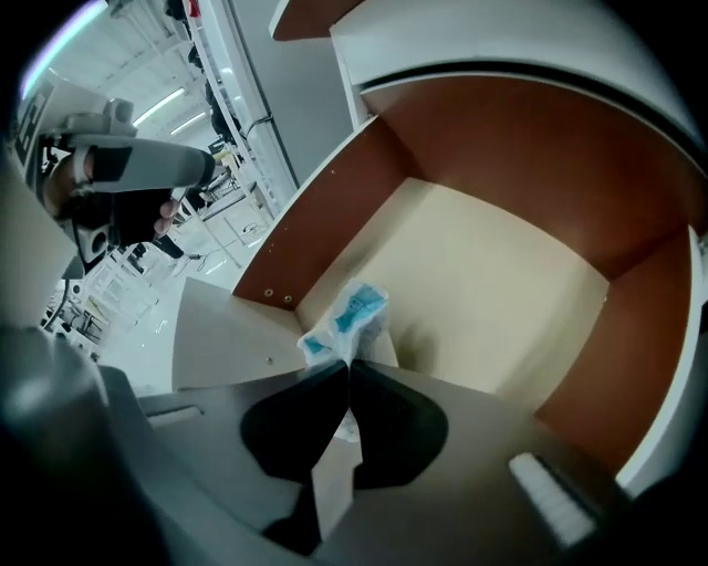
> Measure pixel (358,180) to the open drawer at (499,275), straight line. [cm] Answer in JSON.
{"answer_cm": 18.5}
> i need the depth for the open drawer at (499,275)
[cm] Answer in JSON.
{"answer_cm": 12.7}
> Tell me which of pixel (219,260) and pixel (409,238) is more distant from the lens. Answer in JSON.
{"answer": "pixel (219,260)"}
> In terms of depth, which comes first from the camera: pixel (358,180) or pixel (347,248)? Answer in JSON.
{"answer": "pixel (358,180)"}
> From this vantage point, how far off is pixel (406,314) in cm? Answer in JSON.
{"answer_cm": 16.6}
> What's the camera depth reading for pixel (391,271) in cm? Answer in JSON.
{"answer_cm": 19.0}
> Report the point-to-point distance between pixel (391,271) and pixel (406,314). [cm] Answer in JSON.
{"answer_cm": 5.3}
